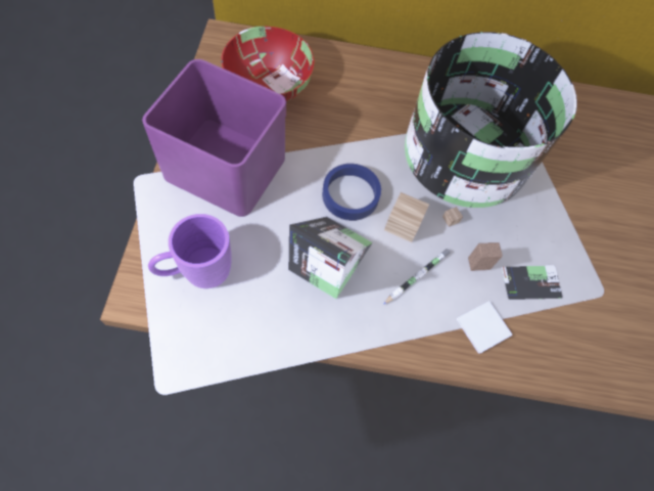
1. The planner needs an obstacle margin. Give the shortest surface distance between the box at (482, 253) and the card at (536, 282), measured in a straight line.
about 1.9 cm
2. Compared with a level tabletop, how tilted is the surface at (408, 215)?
about 0 degrees
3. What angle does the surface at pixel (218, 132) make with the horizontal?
about 0 degrees
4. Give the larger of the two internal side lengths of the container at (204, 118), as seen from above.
about 15.0 cm
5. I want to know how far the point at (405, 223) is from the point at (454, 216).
about 9.3 cm
